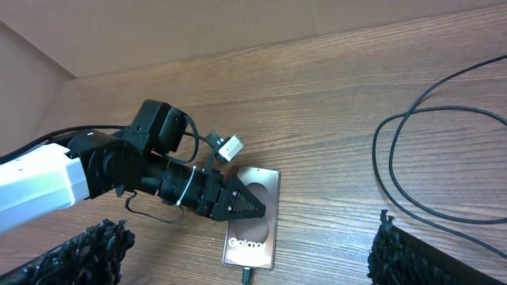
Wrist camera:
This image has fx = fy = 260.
In the end effector frame, what up/down move lines me up with the phone?
down by 9.9 inches

For this image, determine the depth of the phone.
approx. 16.9 inches

